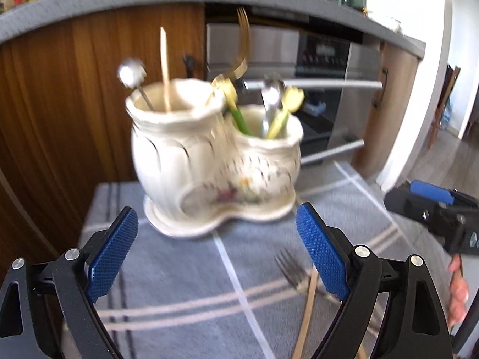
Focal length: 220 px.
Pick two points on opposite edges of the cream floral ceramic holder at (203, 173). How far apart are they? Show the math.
Actual span ≈ 15.9 cm
Opposite edges: (134, 168), (302, 134)
Apparent span = √((302 - 134)² + (168 - 134)²) = 171 px
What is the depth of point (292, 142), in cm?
19.1
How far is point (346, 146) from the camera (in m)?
0.61
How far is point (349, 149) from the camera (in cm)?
61.0
